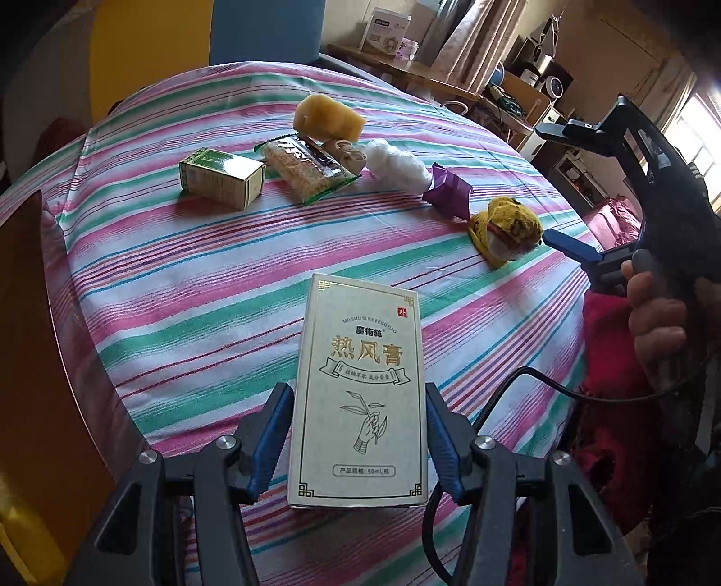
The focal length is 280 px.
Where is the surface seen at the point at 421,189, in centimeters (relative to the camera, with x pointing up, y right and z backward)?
(12.7, 6.8, -25.5)

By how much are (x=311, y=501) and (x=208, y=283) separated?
0.473 feet

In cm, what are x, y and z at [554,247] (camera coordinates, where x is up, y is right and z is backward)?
(6.1, 18.0, -19.6)

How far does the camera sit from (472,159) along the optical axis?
39.5 cm

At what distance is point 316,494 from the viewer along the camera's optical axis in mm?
80

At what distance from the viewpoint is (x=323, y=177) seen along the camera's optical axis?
0.217m

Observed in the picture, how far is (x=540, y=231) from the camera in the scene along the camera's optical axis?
20.9 cm

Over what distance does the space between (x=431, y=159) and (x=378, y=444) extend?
38.1 centimetres

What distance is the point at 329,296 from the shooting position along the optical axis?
0.396 feet

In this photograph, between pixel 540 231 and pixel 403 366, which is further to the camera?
pixel 540 231

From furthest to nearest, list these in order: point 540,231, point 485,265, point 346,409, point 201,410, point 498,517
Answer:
point 485,265 → point 540,231 → point 201,410 → point 346,409 → point 498,517

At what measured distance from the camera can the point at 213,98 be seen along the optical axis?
260 mm

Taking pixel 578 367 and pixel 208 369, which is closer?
pixel 208 369

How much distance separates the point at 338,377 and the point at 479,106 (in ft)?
6.340

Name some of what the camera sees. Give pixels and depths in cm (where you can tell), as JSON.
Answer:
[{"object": "purple packet", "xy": [449, 189], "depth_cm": 25.3}, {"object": "cable", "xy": [527, 370]}, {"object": "snack packet", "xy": [307, 169], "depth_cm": 21.9}, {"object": "striped cloth", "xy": [189, 280], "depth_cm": 16.0}, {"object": "green box", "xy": [221, 178], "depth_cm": 18.1}, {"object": "yellow sponge", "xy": [327, 120], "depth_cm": 22.2}]

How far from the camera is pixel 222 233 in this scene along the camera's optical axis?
18.6 centimetres

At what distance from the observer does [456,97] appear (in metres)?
0.866

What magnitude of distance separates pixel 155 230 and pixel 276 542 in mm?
227
